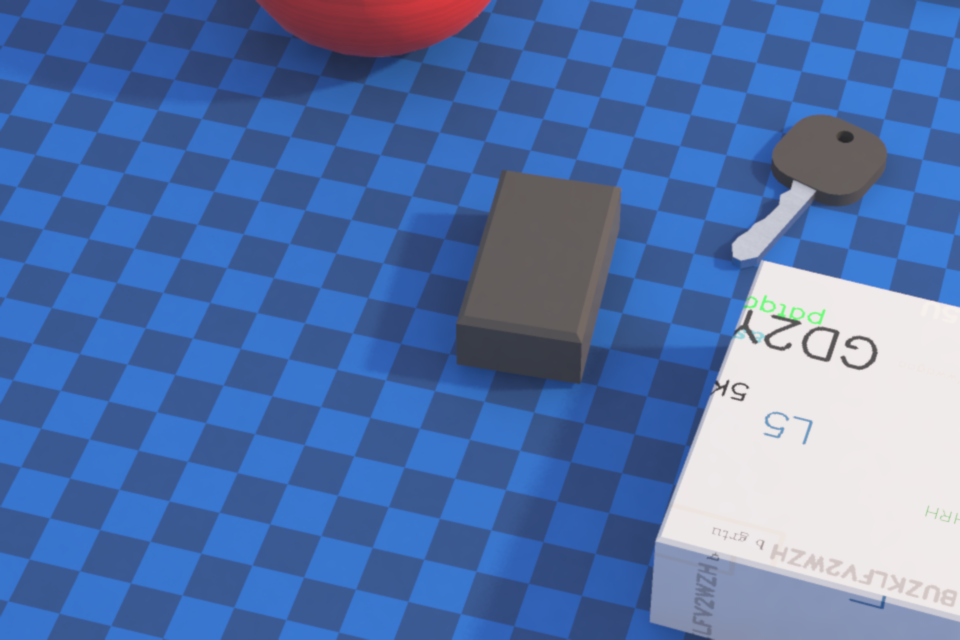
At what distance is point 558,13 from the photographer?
64.8 centimetres

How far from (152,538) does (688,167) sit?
0.15 m

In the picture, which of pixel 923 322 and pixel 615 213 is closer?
pixel 923 322

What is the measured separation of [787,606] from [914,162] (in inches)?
5.61

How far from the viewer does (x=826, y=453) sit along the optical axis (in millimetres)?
521

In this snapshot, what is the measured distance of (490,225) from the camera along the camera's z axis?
1.899 feet

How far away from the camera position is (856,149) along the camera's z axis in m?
0.61

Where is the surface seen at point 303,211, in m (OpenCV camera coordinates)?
(-0.039, -0.024, 0.603)

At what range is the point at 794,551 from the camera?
50.5 centimetres

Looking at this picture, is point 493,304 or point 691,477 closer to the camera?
point 691,477

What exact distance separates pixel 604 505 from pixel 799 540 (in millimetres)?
53

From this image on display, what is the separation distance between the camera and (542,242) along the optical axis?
1.888 ft

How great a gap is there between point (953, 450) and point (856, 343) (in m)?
0.03

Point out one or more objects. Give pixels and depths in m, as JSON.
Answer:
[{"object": "key", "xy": [814, 177], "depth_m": 0.605}]

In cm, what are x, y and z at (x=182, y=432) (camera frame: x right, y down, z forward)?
(-6.1, 2.3, 56.0)

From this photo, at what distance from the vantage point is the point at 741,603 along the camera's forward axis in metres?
0.51

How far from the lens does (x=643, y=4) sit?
650 millimetres

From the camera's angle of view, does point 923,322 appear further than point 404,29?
No
